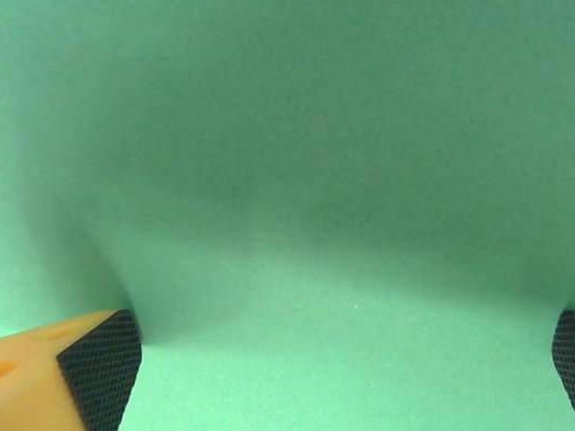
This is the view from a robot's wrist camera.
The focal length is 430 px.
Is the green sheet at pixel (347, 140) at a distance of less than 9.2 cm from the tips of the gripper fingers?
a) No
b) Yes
b
